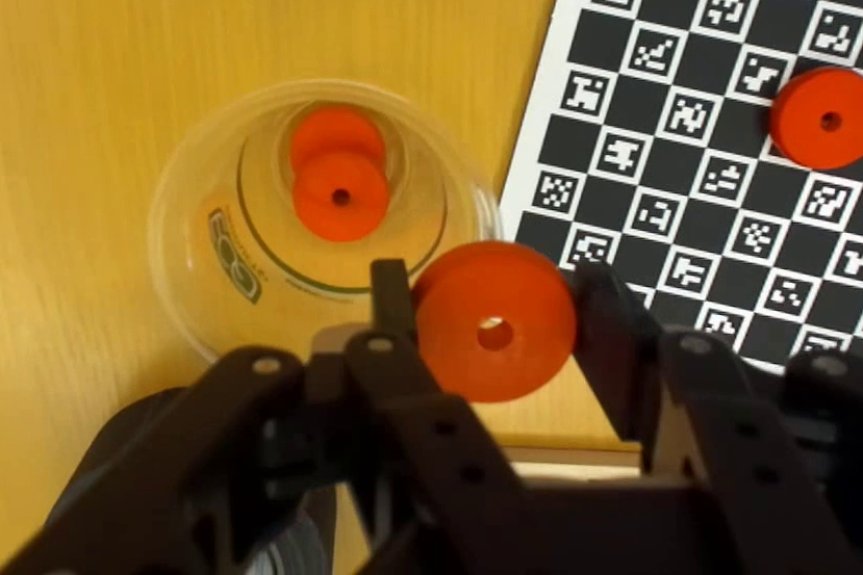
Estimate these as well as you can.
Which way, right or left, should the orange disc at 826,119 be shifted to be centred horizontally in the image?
left
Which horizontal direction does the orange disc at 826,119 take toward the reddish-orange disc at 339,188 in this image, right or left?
left
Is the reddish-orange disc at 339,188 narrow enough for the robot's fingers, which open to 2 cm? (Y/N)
N
